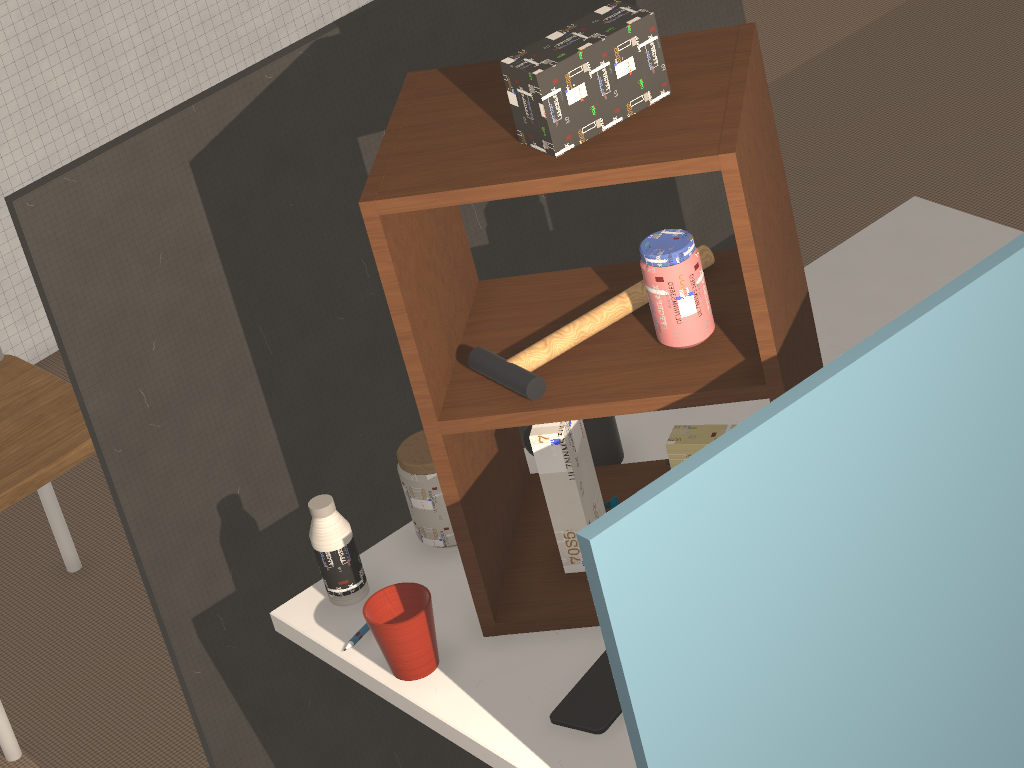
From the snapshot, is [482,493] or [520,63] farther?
[482,493]

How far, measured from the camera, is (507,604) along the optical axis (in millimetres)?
3217

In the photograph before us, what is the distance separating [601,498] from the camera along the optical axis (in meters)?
3.282

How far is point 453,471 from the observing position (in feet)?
10.139

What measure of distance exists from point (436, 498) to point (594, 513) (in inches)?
8.06

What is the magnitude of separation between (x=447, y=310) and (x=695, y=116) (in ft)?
1.317

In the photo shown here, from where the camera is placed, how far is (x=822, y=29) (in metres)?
6.402

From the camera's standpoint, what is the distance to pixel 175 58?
19.419ft

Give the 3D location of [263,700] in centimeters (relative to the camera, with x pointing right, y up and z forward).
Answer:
(-33.2, -42.3, 377.2)

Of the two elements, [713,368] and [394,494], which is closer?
[713,368]

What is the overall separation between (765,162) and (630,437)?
572 mm

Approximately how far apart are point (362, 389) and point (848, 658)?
105.0 centimetres

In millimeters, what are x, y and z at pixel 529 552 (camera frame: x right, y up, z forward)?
(20, -197, 3295)

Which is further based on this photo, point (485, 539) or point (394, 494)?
point (394, 494)

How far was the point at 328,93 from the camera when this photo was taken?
11.647ft

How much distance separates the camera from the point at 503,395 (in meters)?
3.066

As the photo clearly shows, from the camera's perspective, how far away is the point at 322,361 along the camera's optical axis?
3.668 meters

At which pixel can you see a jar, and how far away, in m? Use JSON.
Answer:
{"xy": [676, 288], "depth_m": 3.018}
